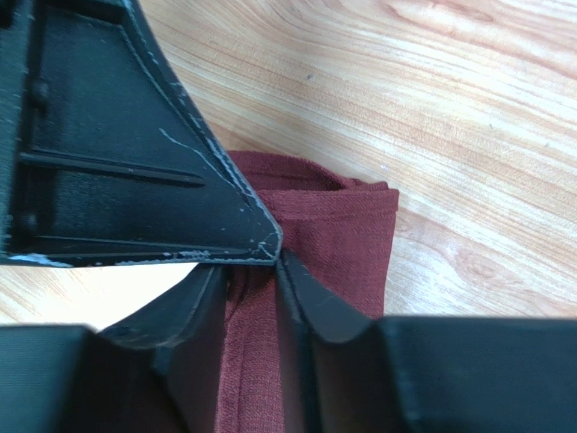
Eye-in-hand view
Tell me: the surface at (349, 199) or the surface at (175, 261), which is nearer the camera?
The surface at (175, 261)
What's the camera depth reading for the surface at (368, 356) in mm? A rough figure will do.
42 mm
What's the straight distance from the napkin at (344, 225) over to the surface at (237, 292) in mm? A rough figure will do.
52 mm
The napkin at (344, 225) is how far from the camera in mm? A rough figure will do.
165 mm
Can you tell me whether the surface at (505, 106) or the surface at (237, 292) is closer to the camera?
The surface at (237, 292)
the depth at the surface at (361, 225) in mm? A rough figure will do.
168 mm
Depth of the surface at (313, 262) from the viewer in mm? A rough figure will do.
165 mm
